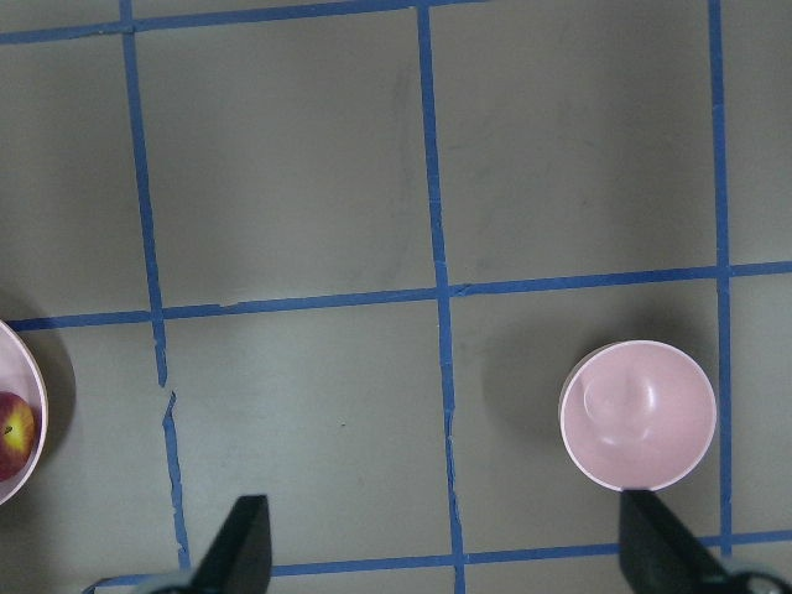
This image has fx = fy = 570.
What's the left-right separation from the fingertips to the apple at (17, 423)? Looks like 326mm left.
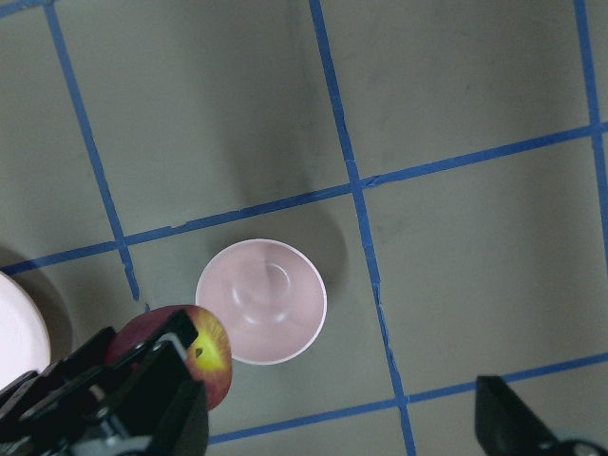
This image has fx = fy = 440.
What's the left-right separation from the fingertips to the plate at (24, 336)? Looks like 304mm left.
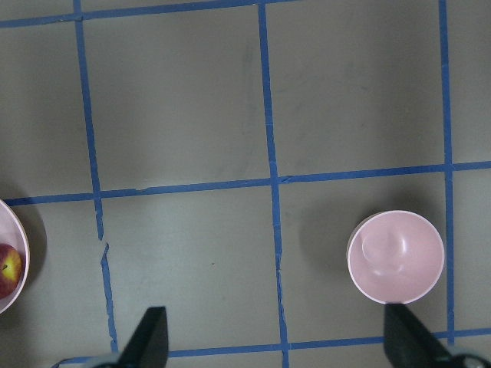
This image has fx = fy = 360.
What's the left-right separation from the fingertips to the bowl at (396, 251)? Looks like 189mm right.
